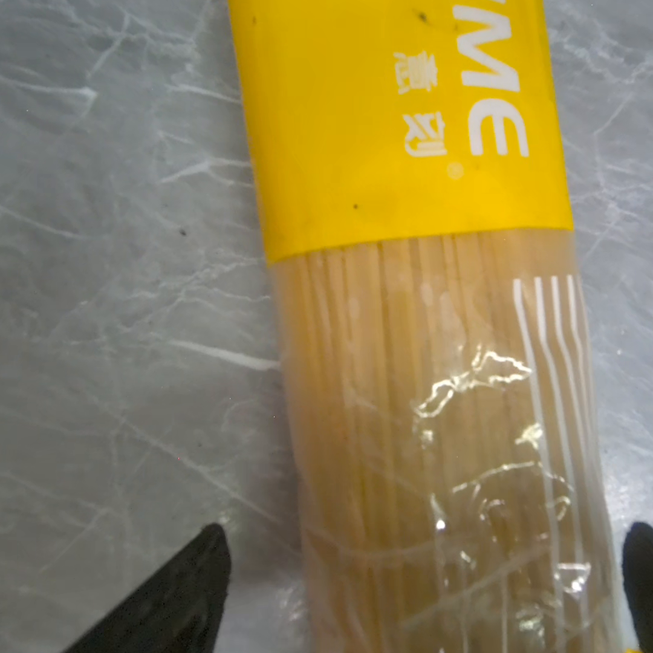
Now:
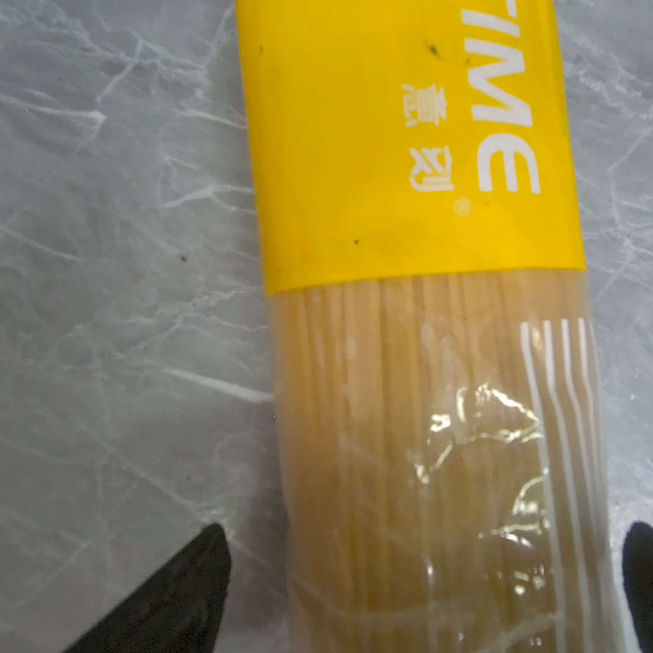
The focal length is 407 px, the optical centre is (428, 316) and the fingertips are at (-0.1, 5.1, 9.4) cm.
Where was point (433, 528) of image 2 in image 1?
[436, 471]
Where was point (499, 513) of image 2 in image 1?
[496, 455]
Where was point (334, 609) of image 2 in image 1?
[347, 549]
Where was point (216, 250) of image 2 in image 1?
[215, 223]
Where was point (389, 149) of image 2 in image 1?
[383, 116]
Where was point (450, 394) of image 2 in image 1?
[448, 348]
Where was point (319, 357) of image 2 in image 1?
[323, 318]
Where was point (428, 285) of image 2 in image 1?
[424, 247]
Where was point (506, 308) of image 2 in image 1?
[498, 266]
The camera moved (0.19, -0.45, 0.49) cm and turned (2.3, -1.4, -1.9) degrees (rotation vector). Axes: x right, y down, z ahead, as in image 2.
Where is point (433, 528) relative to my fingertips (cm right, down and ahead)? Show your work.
Same point in image 1: (436, 471)
Lens distortion: small
Without the rotation = (436, 471) rotated by (-2.3, 1.4, 1.9) degrees = (441, 490)
Disparity in y = 490 - 528 = -38 px
Pixels from centre = 490 - 316 = 174 px
Depth = (focal length × move down - pixels from centre × move ahead) / disparity = (407 × (-0.45) - 174 × 0.49) / (-38) = (-183.15 - 85.26) / (-38) = -268.41 / (-38) = 7.1 cm
Right of the camera ≈ 0.1 cm
Down from the camera ≈ 3.4 cm
From the fingertips = (right, down, depth) - fingertips = (0.1, 3.4, 7.1) - (-0.1, 5.1, 9.4) = (0.2, -1.7, -2.3) cm
Between the fingers? no
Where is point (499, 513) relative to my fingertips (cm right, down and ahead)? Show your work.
Same point in image 1: (496, 455)
Lens distortion: small
Without the rotation = (496, 455) rotated by (-2.3, 1.4, 1.9) degrees = (502, 477)
Disparity in y = 477 - 513 = -36 px
Pixels from centre = 477 - 316 = 161 px
Depth = (focal length × move down - pixels from centre × move ahead) / disparity = (407 × (-0.45) - 161 × 0.49) / (-36) = (-183.15 - 78.89) / (-36) = -262.04 / (-36) = 7.3 cm
Right of the camera ≈ 1.3 cm
Down from the camera ≈ 3.3 cm
From the fingertips = (right, down, depth) - fingertips = (1.3, 3.3, 7.3) - (-0.1, 5.1, 9.4) = (1.4, -1.8, -2.1) cm
Between the fingers? no
